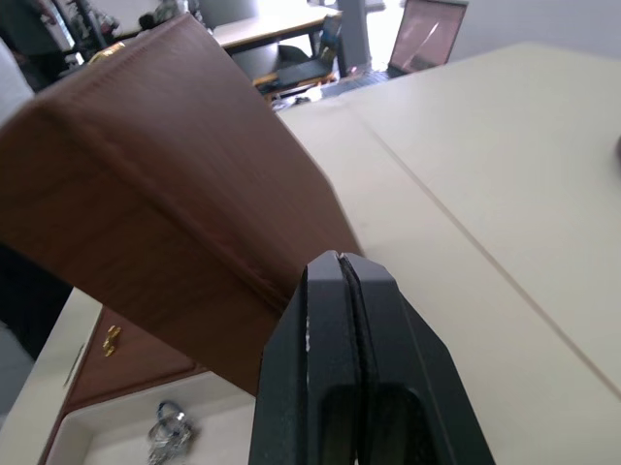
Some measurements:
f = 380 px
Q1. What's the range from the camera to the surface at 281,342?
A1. Somewhere near 6.7 cm.

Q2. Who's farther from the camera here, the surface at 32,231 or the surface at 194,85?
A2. Farther: the surface at 194,85

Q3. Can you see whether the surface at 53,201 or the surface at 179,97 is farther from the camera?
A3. The surface at 179,97 sits farther back.

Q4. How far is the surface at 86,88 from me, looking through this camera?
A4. It's about 7.6 cm away.

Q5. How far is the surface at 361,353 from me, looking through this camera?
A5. It's roughly 6.1 cm from the lens.

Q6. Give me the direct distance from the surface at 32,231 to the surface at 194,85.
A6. Just about 7.4 cm.

